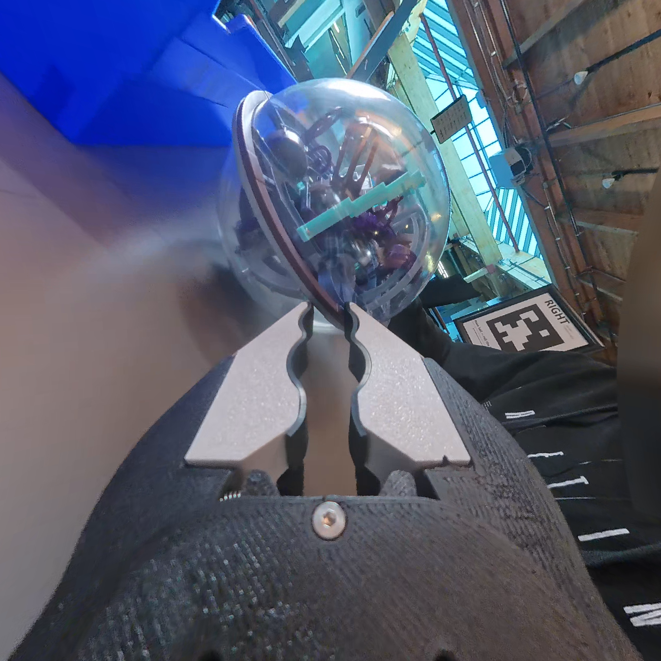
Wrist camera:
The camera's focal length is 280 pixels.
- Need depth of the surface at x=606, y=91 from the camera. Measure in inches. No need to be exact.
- 121 in.
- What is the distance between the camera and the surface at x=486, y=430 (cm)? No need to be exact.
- 7 cm.
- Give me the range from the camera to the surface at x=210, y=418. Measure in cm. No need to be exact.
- 7 cm.
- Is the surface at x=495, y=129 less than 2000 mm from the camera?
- No.
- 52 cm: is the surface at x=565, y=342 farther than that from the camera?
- Yes.
